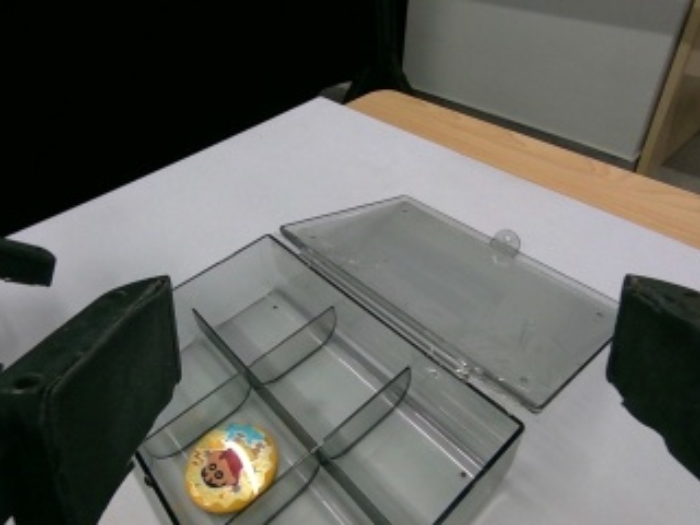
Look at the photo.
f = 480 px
- depth of the point at column 558, row 379
Use a full sentence.
- Along the camera's viewing axis, the point at column 558, row 379 is 0.212 meters out.
- How far back from the lens is the point at column 670, row 99? Use a full sentence.
- Looking through the camera, the point at column 670, row 99 is about 1.189 meters away.
- Please determine how far apart the point at column 362, row 206 and the point at column 401, row 368 are. Use a full sentence.
- As the crow flies, the point at column 362, row 206 to the point at column 401, row 368 is 0.143 meters.
- Out of the point at column 401, row 368 and the point at column 451, row 64, which is closer in? Use a full sentence.
- Of the point at column 401, row 368 and the point at column 451, row 64, the lower depth value goes to the point at column 401, row 368.
- Which is farther away in this picture, the point at column 362, row 206 or the point at column 276, row 127? Use a full sentence.
- Between the point at column 276, row 127 and the point at column 362, row 206, the one that lies farther from the camera is the point at column 276, row 127.
